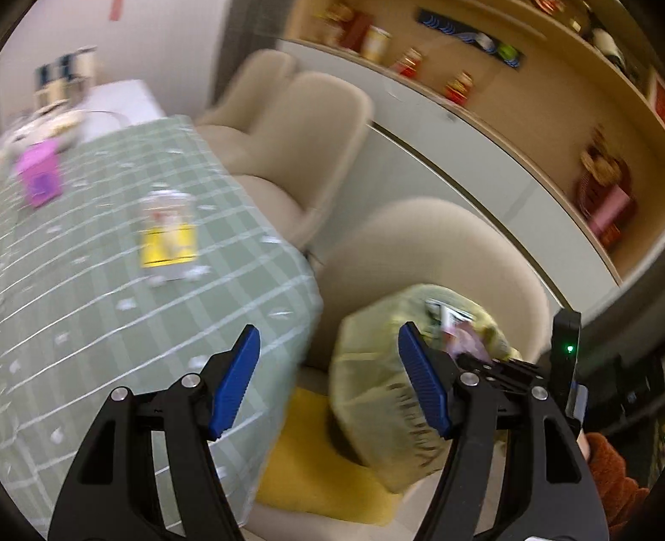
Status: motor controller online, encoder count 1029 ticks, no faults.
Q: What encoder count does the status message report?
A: 1029 ticks
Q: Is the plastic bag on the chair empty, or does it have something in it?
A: The plastic bag has something in it.
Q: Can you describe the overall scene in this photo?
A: The photo shows a dining area with a table under a green checked cloth and several beige chairs around it. Behind the chairs are white cabinets with a wooden shelf holding small ornaments. Black gripper jaws with blue pads reach in from the bottom, and a pale plastic bag sits on one of the chairs.
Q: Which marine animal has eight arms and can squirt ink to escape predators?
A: The octopus has eight arms and can squirt ink.
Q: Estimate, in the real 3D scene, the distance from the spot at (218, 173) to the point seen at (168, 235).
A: ~182 mm
